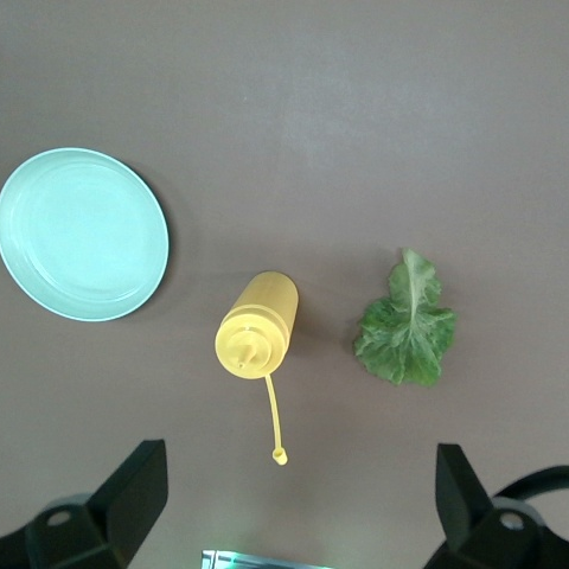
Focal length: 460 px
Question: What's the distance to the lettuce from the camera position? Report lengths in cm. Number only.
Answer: 54.5

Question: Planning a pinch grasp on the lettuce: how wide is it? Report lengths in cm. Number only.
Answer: 11.1

